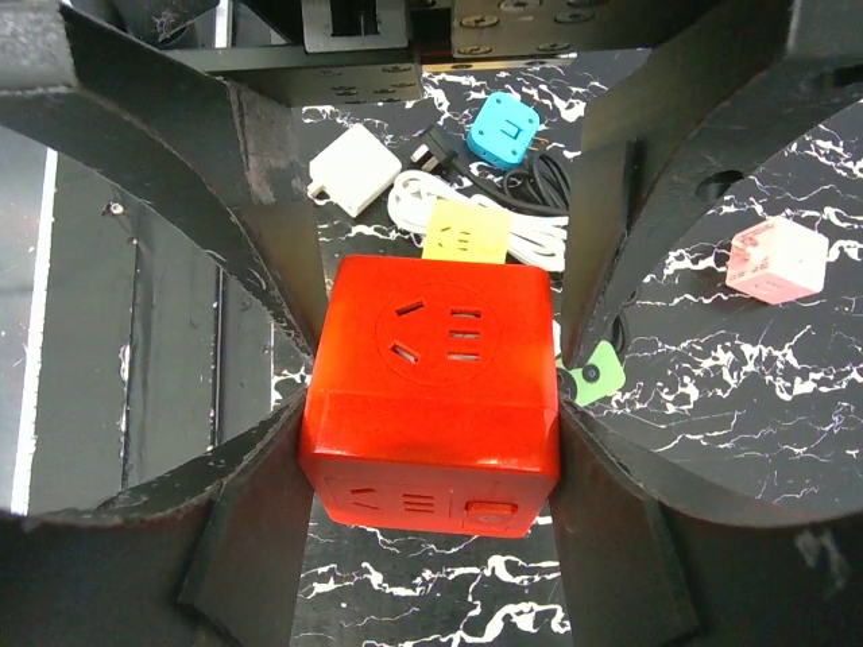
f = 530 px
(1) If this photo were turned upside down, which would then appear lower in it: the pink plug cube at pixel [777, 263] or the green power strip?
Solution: the pink plug cube
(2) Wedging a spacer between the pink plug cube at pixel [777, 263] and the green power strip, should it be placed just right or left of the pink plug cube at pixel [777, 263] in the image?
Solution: left
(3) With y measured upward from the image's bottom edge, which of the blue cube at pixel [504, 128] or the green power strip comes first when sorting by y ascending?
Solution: the green power strip
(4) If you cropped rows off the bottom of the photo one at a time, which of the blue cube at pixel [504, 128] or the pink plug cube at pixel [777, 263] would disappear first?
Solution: the pink plug cube
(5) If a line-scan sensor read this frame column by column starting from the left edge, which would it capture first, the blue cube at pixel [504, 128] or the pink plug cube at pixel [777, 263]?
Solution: the blue cube
